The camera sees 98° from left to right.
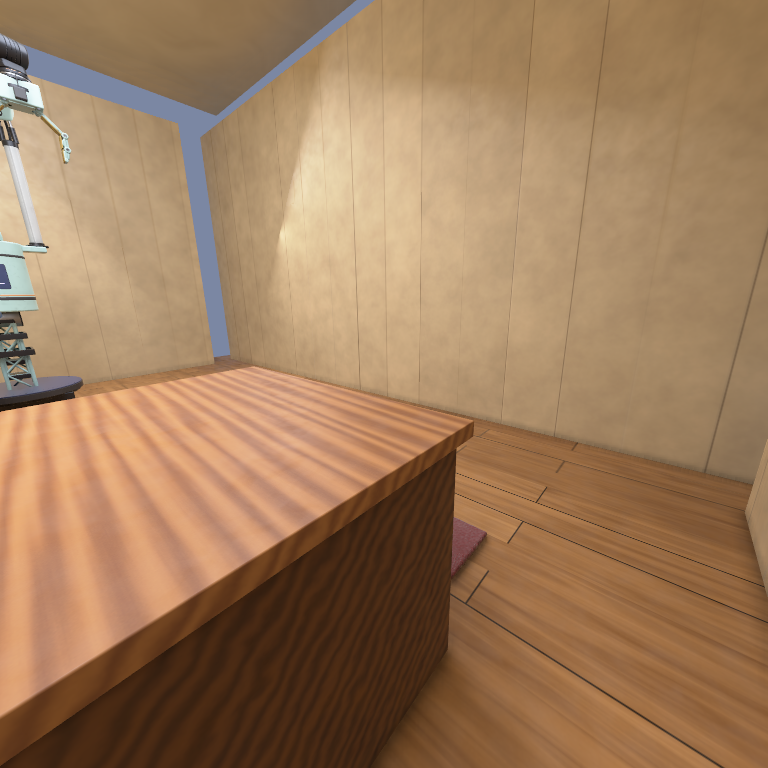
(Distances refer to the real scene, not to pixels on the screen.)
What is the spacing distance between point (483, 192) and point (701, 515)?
161.1cm

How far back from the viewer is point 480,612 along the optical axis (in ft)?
2.536

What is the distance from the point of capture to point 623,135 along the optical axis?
1.290 metres

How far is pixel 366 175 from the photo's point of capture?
212.9cm

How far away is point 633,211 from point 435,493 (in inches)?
57.94

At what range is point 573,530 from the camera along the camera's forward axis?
1.033 metres

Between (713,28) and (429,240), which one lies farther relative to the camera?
(429,240)

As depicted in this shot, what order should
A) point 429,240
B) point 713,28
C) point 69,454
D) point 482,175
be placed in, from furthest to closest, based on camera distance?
point 429,240 → point 482,175 → point 713,28 → point 69,454

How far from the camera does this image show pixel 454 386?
202.4 centimetres

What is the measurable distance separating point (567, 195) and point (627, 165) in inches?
8.49

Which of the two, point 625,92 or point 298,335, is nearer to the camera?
point 625,92

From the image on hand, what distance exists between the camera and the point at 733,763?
0.520 meters

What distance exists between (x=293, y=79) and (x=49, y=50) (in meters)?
1.933

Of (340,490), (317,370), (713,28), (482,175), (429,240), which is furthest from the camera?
(317,370)

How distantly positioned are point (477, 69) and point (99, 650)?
224.2cm

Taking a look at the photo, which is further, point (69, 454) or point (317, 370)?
point (317, 370)

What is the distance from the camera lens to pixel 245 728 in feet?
1.055

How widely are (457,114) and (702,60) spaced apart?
3.082 feet

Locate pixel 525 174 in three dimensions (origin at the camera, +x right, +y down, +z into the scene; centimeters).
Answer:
(65.5, -97.0, 153.8)

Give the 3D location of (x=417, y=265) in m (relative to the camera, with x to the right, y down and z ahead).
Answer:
(0.204, -0.720, 2.018)

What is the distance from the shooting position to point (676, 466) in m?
1.395

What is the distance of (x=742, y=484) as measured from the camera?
1.259m

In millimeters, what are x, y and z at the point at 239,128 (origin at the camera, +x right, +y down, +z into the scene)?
(-1270, -2246, 2919)
